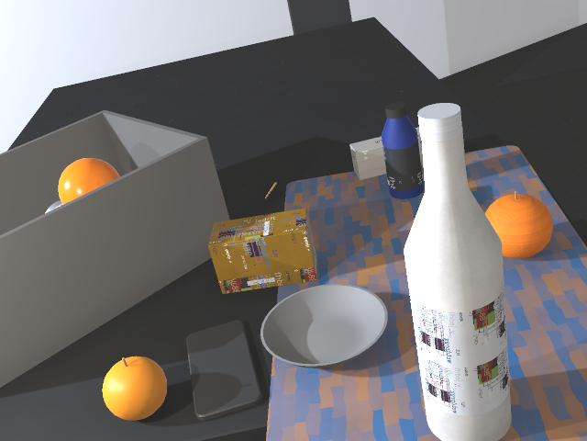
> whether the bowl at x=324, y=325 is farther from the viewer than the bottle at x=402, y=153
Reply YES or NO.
NO
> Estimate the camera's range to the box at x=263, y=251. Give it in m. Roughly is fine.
0.84
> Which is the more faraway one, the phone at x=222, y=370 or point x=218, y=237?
point x=218, y=237
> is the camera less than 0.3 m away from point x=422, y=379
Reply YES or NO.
NO
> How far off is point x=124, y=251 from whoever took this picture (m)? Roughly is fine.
0.87
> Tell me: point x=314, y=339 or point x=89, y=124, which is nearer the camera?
point x=314, y=339
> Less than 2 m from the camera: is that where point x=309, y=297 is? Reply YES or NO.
YES
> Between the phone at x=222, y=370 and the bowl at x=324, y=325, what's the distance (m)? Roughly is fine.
0.13
